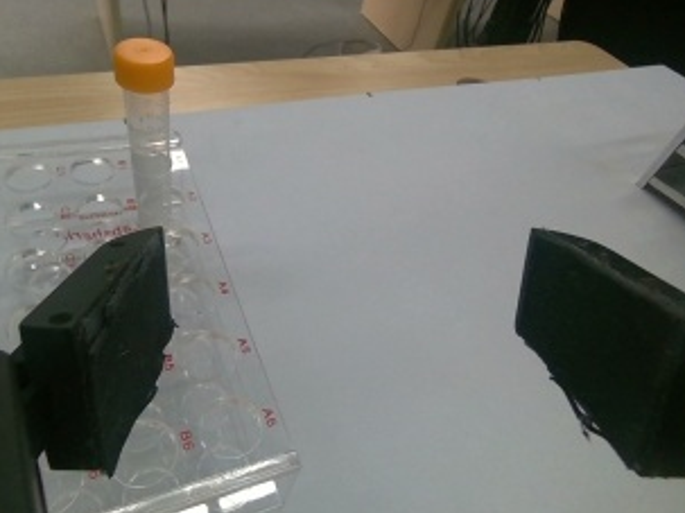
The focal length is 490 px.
The depth of the surface at (107, 299) is 7 centimeters.
The surface at (313, 50) sits 193 centimeters from the camera.
The surface at (661, 80) is farther from the camera than the surface at (256, 439) by 43 centimeters.
In camera coordinates, the surface at (3, 32) has a depth of 159 centimeters.
Along the camera's viewing axis, the surface at (57, 425) is 6 centimeters out.
The depth at the surface at (179, 353) is 15 centimeters.
The surface at (313, 50) and the surface at (256, 439) are 200 centimeters apart.
The surface at (179, 353) and the surface at (57, 425) are 9 centimeters apart.
